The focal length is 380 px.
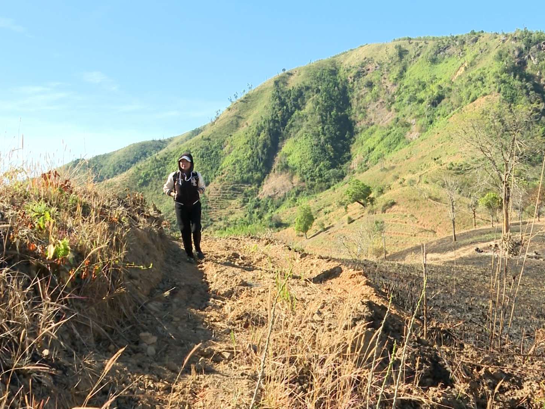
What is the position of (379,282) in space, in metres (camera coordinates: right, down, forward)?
(1.63, 1.18, 5.74)

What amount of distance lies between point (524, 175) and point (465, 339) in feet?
57.8

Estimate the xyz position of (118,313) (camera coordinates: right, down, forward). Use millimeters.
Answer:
(-1186, 842, 3017)

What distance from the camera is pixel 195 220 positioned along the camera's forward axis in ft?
17.4

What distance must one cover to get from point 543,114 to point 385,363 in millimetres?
82856

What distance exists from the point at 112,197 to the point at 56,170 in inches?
29.5

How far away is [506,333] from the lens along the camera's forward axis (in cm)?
515

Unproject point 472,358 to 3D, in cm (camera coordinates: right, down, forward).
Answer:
(181, 139, 340)

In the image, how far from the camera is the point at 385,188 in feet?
213

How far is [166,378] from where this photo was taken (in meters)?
2.51

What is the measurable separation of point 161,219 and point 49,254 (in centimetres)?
342

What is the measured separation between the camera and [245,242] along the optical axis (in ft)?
22.9

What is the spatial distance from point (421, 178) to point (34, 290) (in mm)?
60871

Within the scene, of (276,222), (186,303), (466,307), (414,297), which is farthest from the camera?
(276,222)

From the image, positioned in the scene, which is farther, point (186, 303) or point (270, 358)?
point (186, 303)

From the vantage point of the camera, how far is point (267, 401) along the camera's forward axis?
2.28 meters

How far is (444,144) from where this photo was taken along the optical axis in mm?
71388

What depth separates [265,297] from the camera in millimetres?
3696

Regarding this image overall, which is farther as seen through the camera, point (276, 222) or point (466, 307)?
point (276, 222)

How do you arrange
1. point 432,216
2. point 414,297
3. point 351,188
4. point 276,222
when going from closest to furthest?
point 414,297
point 432,216
point 351,188
point 276,222

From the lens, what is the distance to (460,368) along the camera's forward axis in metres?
3.11

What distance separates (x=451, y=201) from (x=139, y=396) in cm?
2944
